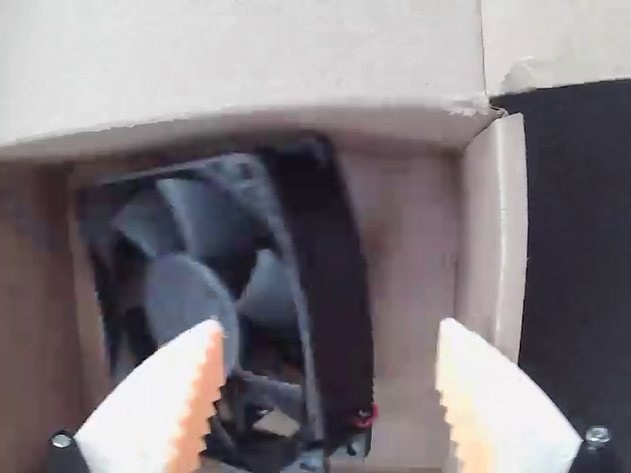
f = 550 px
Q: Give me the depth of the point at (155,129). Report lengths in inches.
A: 4.7 inches.
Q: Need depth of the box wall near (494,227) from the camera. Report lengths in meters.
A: 0.110 meters.
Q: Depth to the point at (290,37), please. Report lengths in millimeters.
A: 97 millimeters.
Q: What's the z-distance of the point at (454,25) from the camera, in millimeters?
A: 92 millimeters.
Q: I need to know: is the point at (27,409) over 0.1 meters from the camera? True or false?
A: True.
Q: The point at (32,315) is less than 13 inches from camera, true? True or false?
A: True.
